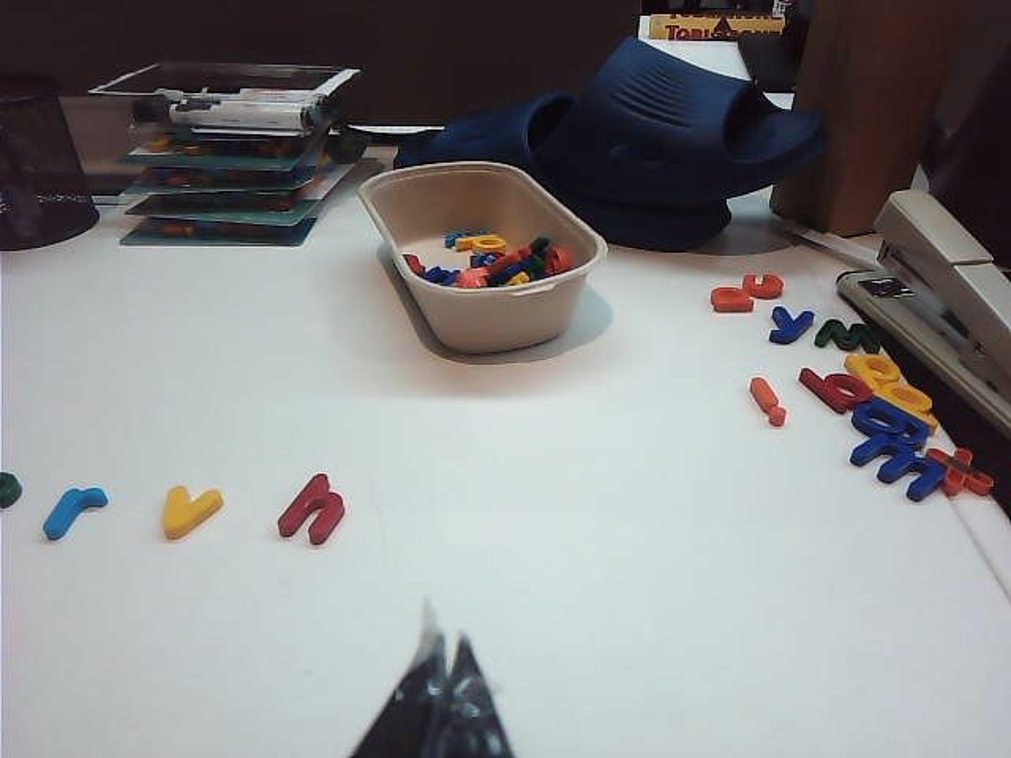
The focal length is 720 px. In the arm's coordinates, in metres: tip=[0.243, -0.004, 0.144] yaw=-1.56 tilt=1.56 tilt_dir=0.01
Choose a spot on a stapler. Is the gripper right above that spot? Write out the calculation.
Stapler: pixel (939, 292)
Where the gripper would land: below the picture
Offset right in the picture: about 0.221 m
Offset up in the picture: about 0.283 m
Picture right, in the arm's axes = (cos(yaw), sin(yaw)) = (cos(-1.56), sin(-1.56)) = (0.011, -1.000)
Picture up, in the arm's axes = (-sin(yaw), cos(yaw)) = (1.000, 0.011)
Move = offset right * picture right + offset up * picture up = 0.221 * (0.011, -1.000) + 0.283 * (1.000, 0.011) = (0.285, -0.218) m
New position = tip + move = (0.243, -0.004) + (0.285, -0.218) = (0.528, -0.222) m
Length of the move = sqrt(0.285^2 + (-0.218)^2) = 0.359 m
Lined up (within 0.02 m)? 0.359 >= 0.02, so no
